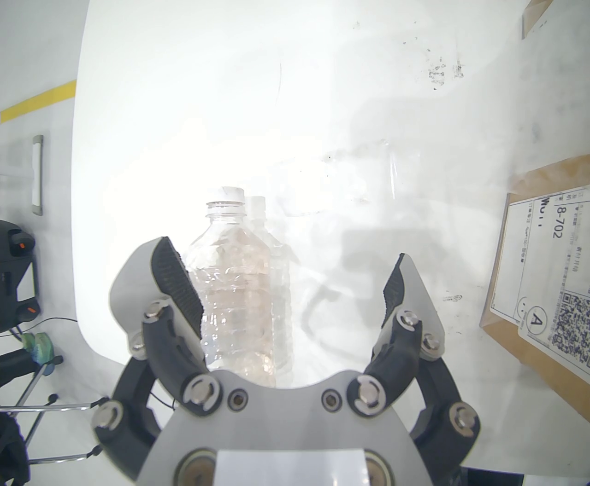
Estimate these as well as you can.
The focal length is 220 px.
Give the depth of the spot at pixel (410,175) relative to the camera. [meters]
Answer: 0.163 m
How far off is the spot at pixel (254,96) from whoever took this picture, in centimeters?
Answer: 19.0 cm
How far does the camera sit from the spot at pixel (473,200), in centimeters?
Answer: 15.3 cm
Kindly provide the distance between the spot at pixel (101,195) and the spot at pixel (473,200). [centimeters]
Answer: 37.2 cm
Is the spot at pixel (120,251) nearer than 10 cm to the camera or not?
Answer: Nope
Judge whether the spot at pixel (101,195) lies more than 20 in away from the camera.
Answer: Nope
